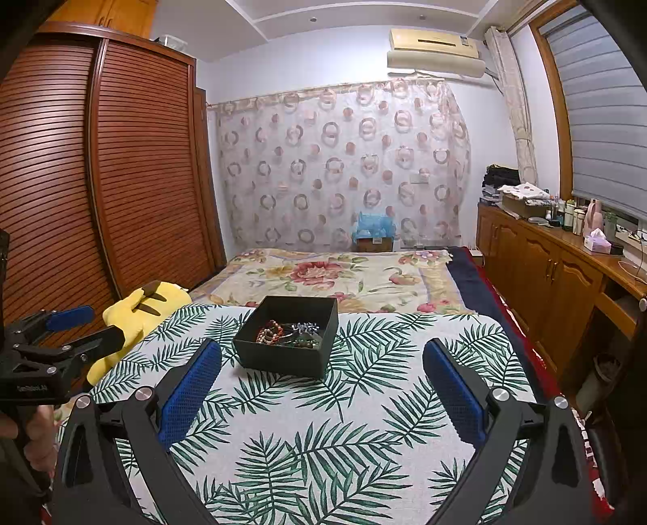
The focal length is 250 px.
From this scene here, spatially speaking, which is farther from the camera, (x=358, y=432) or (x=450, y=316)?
(x=450, y=316)

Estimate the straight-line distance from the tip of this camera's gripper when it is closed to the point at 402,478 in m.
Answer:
0.19

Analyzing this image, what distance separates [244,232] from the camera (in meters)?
2.40

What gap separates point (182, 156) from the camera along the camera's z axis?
3.657 ft

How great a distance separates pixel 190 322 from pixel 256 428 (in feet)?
1.03

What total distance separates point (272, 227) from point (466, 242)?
6.067 ft

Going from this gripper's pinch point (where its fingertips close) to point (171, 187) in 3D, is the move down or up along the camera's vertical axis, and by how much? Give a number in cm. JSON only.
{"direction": "up", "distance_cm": 47.9}

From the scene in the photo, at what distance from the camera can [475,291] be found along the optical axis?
975 mm

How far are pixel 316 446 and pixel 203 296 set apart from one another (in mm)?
964

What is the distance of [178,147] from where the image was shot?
1.07m

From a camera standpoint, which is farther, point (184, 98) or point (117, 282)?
point (184, 98)

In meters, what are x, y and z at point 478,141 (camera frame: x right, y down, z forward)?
(1.385, -1.160, 1.648)

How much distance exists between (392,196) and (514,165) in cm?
125.1

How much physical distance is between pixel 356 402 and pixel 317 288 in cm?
90.5

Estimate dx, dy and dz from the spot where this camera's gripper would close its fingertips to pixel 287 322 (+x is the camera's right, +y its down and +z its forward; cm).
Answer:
(-6.2, 5.2, 30.3)

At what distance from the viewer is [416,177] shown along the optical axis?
6.301 ft

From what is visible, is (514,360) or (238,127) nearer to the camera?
(514,360)

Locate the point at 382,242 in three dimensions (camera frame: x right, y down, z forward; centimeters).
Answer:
(49.0, -24.7, 197.3)

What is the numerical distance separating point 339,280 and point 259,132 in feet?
5.41

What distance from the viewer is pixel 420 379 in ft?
0.96

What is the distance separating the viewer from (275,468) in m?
0.20

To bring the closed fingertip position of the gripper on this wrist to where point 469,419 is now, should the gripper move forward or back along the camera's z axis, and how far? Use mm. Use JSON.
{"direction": "back", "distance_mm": 68}

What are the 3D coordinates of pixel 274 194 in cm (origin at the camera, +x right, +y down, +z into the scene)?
(-43.4, -72.0, 219.2)

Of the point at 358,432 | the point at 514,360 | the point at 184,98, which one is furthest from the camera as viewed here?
the point at 184,98

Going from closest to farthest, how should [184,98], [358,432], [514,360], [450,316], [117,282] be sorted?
[358,432] → [514,360] → [450,316] → [117,282] → [184,98]

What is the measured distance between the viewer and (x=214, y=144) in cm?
204.8

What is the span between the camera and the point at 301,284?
124.4 centimetres
